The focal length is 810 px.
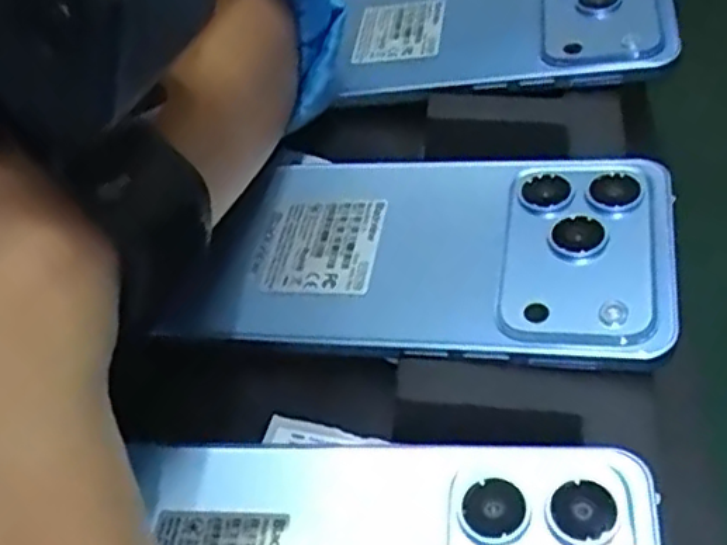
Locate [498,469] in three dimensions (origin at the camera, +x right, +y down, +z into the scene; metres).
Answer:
(0.033, 0.048, 0.196)

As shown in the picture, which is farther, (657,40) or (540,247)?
(657,40)

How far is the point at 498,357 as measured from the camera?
223 millimetres

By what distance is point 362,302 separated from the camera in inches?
9.54

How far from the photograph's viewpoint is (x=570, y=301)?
0.224 m

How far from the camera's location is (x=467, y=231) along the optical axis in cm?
24.9

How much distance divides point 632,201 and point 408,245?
0.068 metres

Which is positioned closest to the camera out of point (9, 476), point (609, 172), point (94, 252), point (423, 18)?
point (9, 476)

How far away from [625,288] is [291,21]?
14.4cm

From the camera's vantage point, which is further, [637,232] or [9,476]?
[637,232]

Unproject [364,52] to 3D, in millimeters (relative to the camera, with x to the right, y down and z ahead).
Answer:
(1, -89, 327)

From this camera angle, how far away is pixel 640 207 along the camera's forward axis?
0.241 meters

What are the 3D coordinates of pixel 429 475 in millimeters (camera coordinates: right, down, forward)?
(16, 50, 198)

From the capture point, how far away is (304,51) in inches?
11.58

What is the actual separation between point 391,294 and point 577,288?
5.4 centimetres

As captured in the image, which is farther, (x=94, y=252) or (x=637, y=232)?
(x=637, y=232)

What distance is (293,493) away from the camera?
206 millimetres

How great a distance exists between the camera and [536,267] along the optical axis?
0.769 ft

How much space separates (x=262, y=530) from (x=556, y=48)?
0.201 metres

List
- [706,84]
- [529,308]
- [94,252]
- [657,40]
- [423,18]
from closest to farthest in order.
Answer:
[94,252] < [529,308] < [657,40] < [423,18] < [706,84]

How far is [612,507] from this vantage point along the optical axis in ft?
0.607
